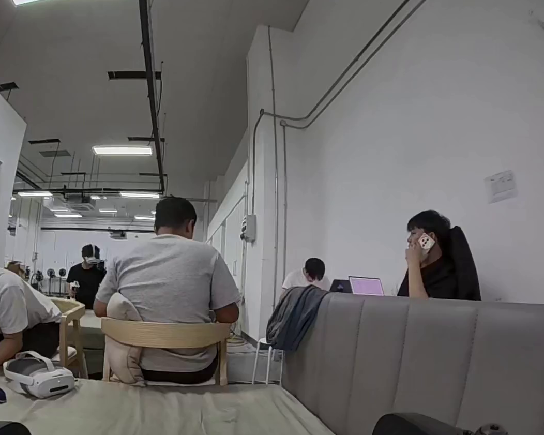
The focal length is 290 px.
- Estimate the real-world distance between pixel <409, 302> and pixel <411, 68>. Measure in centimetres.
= 243.5
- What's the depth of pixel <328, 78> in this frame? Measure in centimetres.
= 375.6
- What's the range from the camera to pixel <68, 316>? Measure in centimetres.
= 108.0
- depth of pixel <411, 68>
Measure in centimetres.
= 224.3
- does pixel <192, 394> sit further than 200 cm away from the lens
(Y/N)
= N
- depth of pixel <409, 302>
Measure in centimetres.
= 55.0
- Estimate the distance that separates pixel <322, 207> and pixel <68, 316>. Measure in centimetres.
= 320.3
